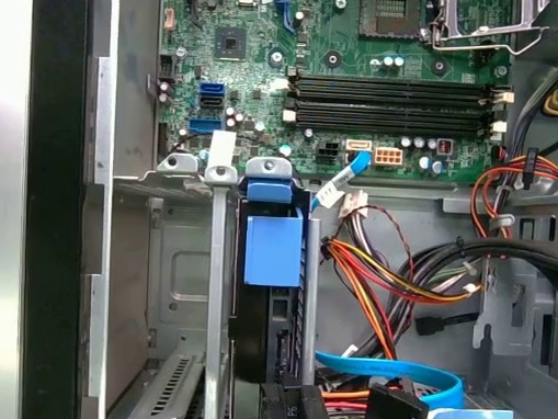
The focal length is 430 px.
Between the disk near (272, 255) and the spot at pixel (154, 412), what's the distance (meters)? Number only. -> 0.111
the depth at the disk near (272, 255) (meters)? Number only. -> 0.164
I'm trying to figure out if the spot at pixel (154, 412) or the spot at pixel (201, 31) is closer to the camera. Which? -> spot at pixel (154, 412)
